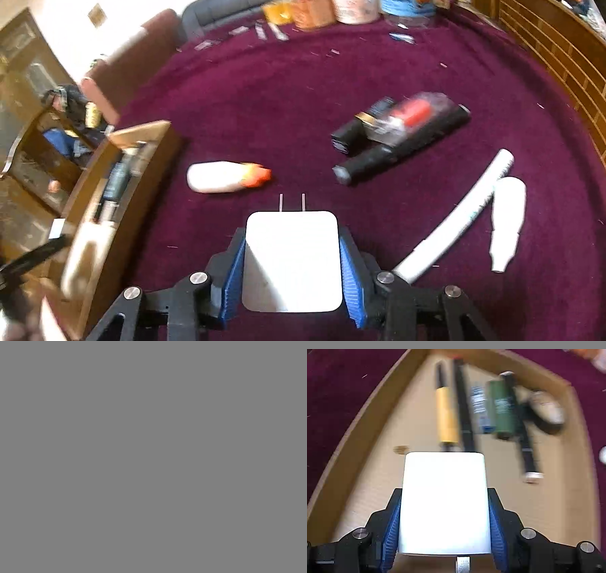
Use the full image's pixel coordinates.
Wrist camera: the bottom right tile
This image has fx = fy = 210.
The estimated width of the plain white block located at column 445, row 504 is 44 millimetres.
